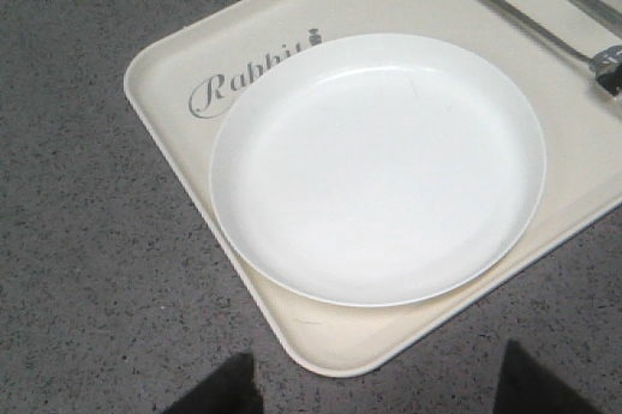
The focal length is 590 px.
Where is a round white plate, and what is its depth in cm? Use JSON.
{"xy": [377, 165], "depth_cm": 33.8}
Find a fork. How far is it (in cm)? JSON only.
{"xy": [617, 78], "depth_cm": 34.3}
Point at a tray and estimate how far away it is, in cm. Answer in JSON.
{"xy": [185, 81], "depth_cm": 38.3}
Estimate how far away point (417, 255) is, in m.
0.309
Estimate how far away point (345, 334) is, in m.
0.293
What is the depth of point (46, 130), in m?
0.374
